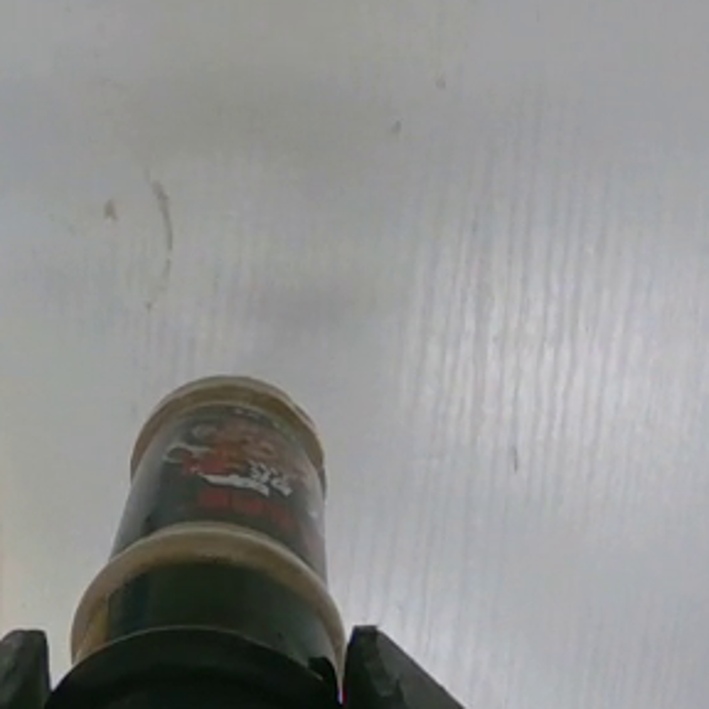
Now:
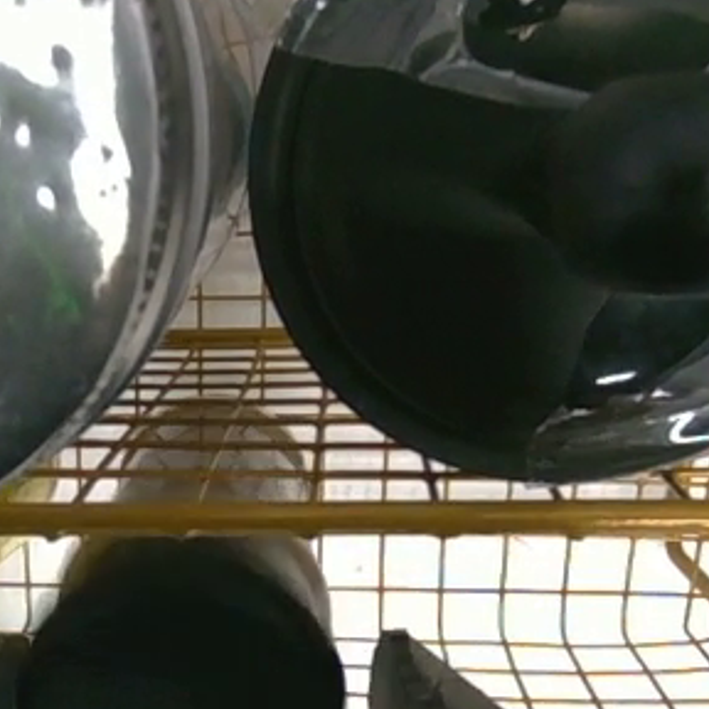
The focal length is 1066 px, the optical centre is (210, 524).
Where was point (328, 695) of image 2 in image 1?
moved
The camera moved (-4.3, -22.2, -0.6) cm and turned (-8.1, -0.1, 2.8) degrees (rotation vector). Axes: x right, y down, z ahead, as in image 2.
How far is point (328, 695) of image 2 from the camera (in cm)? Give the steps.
In image 1: it moved, so can't triangulate
Estimated depth ≈ 11.9 cm
